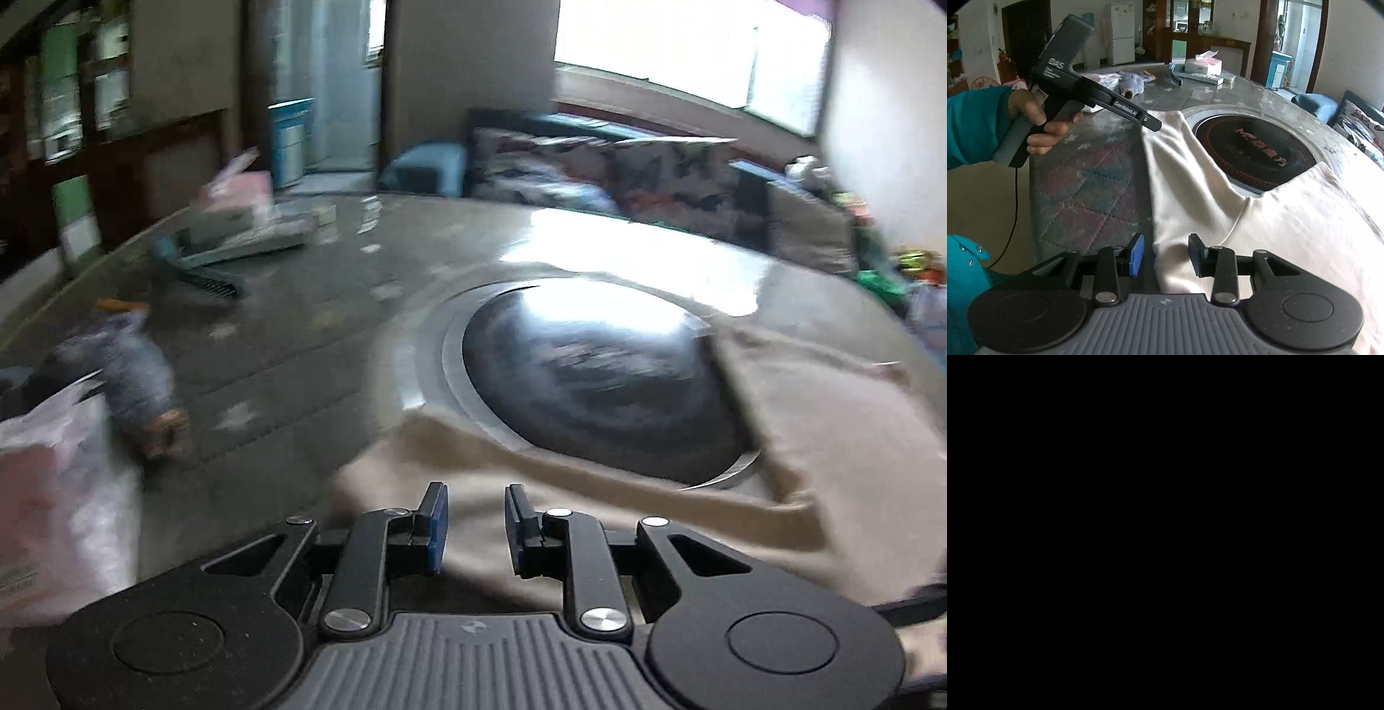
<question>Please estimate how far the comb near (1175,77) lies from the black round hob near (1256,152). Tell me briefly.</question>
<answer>It's about 35.3 centimetres.</answer>
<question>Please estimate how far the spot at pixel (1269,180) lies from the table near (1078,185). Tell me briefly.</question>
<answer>It's about 24.7 centimetres.</answer>
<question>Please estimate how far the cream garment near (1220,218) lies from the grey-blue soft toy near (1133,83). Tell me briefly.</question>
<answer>It's about 36.7 centimetres.</answer>
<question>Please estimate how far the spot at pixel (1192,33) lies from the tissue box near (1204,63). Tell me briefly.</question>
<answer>It's about 254.9 centimetres.</answer>
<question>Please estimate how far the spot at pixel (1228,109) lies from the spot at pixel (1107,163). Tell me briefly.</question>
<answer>It's about 29.2 centimetres.</answer>
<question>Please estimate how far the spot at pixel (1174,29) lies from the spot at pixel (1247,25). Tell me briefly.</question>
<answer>It's about 211.3 centimetres.</answer>
